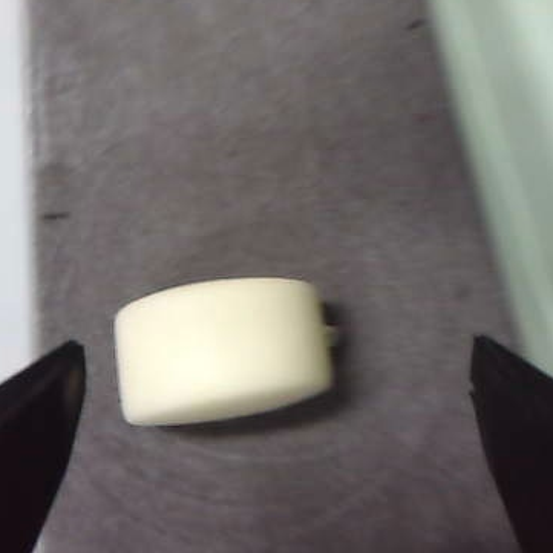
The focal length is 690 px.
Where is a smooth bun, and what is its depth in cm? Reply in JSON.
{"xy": [222, 351], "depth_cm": 19.0}
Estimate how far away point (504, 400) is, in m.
0.105
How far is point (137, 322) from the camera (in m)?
0.198
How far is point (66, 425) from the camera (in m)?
0.112
